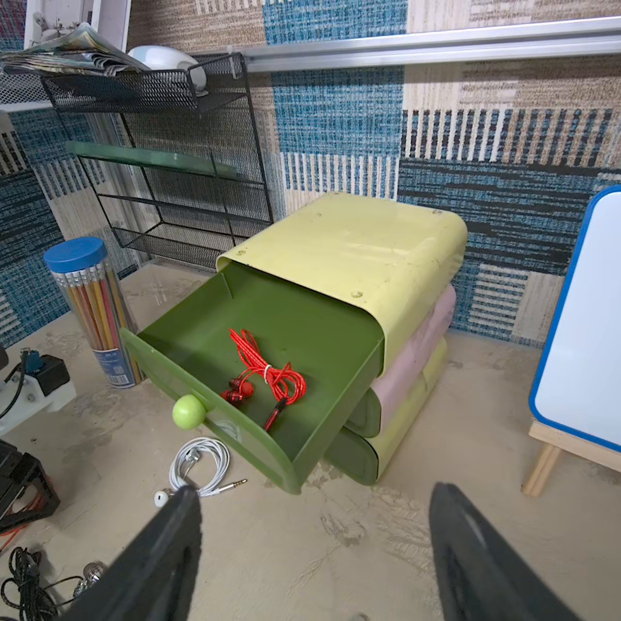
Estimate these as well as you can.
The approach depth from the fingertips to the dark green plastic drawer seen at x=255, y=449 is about 10.6 centimeters.
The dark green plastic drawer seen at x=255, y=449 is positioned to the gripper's left.
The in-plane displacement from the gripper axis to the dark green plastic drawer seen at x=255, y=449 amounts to 4.2 centimeters left and 9.5 centimeters down.
